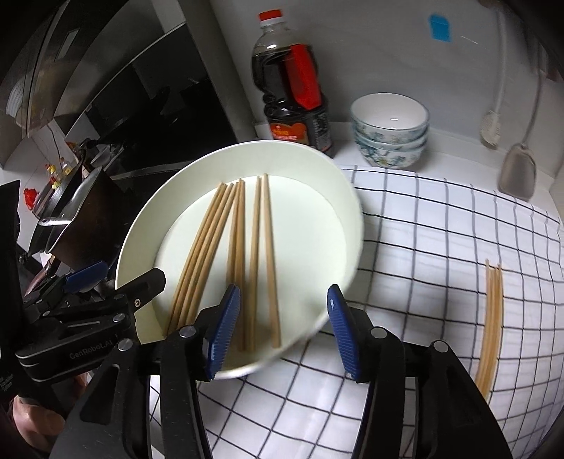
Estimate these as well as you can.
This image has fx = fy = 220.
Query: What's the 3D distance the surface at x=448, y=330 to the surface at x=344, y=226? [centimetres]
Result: approximately 16.8 cm
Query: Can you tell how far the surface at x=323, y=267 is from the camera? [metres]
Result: approximately 0.221 m
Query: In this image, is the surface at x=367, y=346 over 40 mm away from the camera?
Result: yes
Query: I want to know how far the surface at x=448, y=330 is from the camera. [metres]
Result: approximately 0.168 m
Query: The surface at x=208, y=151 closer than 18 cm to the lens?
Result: no
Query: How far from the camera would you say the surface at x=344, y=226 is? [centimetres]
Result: approximately 22.8 cm
